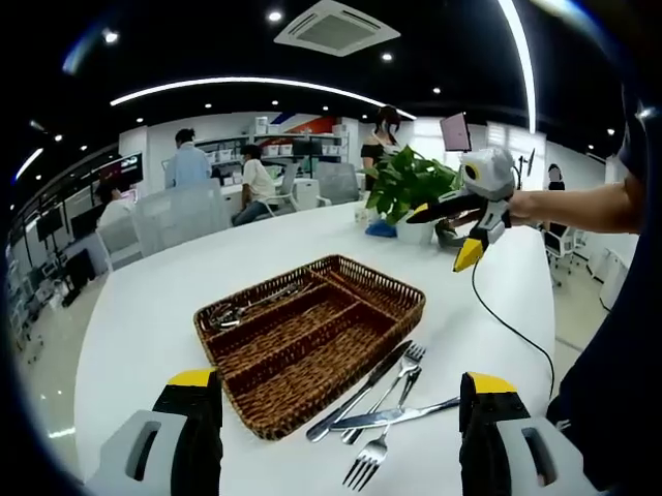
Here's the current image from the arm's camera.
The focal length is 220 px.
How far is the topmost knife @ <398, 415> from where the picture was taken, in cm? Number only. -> 22.2
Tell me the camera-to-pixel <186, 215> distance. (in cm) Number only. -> 78.7
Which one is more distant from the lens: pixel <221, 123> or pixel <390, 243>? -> pixel <221, 123>
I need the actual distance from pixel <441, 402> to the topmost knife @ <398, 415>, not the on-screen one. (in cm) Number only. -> 6.4
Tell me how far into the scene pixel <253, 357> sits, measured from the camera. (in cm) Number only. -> 30.2
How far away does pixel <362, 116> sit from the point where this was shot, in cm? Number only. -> 463.1
